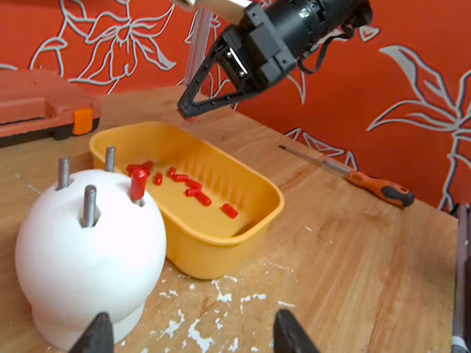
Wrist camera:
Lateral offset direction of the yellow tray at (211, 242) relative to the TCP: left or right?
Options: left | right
right

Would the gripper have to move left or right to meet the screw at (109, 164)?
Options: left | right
left

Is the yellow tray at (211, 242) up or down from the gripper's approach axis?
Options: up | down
down

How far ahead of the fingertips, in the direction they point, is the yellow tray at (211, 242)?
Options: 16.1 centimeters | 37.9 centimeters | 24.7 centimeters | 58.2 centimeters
16.1 centimeters

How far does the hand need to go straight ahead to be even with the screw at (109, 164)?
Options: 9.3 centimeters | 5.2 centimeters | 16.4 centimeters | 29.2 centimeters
16.4 centimeters

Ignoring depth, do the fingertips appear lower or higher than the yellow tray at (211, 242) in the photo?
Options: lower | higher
lower

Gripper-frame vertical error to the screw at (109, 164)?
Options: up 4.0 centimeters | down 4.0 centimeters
down 4.0 centimeters

